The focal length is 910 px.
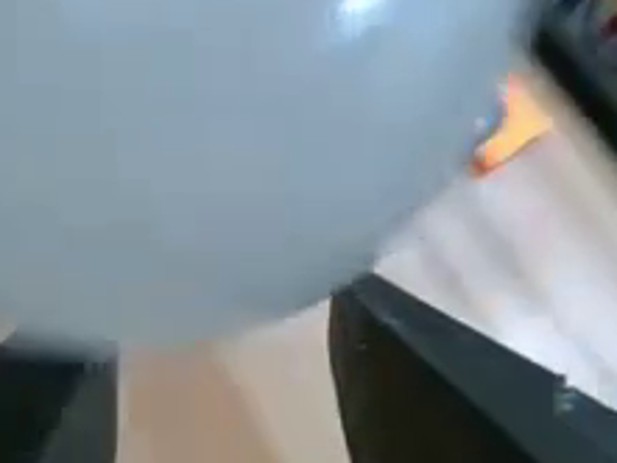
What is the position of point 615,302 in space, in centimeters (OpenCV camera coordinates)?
(12.3, 2.8, 40.2)

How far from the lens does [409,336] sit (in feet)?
0.295

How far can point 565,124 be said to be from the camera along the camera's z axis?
18.84 inches

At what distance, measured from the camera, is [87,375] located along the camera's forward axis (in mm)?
79

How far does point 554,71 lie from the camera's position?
1.634 feet

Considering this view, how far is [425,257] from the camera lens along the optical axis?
0.337 m

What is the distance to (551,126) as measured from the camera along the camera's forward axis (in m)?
0.467

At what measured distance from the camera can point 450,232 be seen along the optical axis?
1.168ft

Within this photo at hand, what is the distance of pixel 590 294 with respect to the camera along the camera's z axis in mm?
392

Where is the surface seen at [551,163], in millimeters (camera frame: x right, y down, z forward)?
(109, -32, 444)

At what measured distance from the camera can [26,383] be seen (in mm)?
74

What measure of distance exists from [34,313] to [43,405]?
1.1cm

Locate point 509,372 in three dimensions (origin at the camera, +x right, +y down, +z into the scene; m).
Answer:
(0.017, 0.012, 0.083)
